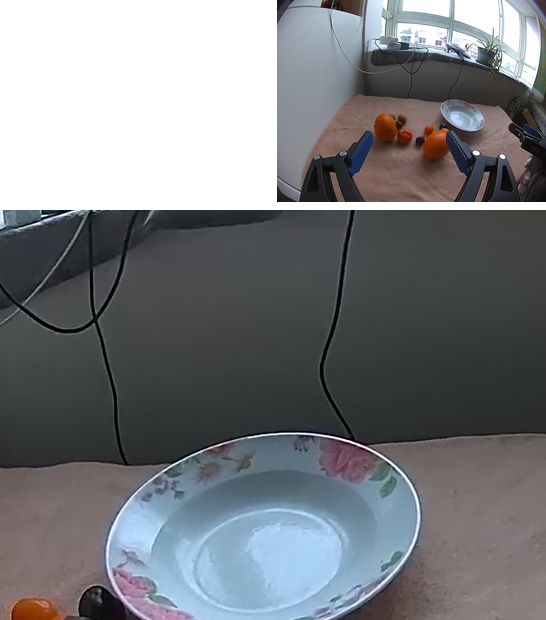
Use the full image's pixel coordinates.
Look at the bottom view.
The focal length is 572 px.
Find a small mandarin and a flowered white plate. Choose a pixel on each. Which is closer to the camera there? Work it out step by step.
Small mandarin: pixel (33, 614), depth ~ 28.1 cm
Flowered white plate: pixel (391, 517), depth ~ 31.8 cm
Compare the depths: 28.1 < 31.8
Closer: small mandarin
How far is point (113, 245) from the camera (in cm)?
47.5
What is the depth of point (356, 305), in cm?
50.7
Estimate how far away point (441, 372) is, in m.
0.541
